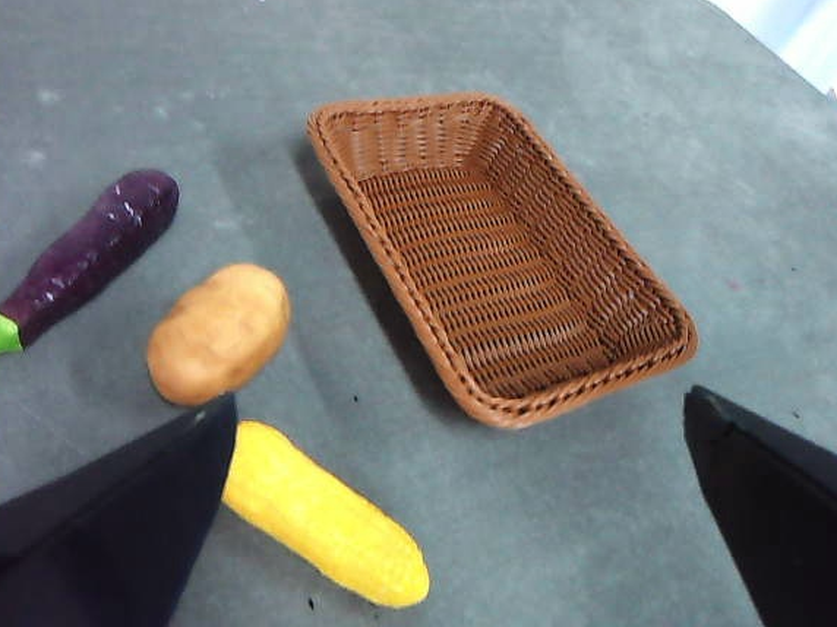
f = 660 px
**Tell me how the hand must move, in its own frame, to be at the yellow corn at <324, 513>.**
Left: 2.7 inches / down: 6.1 inches / forward: 6.1 inches.

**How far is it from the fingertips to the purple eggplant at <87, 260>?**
Approx. 13.9 inches.

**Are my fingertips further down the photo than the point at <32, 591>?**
No.

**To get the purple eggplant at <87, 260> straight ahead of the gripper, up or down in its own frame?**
Down.

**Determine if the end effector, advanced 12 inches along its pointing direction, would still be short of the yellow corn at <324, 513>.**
No.

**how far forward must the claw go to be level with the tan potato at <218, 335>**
Approx. 8.4 inches.

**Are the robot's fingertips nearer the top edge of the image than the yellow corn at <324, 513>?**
Yes.

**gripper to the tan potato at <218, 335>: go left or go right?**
Left.

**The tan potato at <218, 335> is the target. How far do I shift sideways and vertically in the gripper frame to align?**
Left: 5.3 inches / down: 3.4 inches.

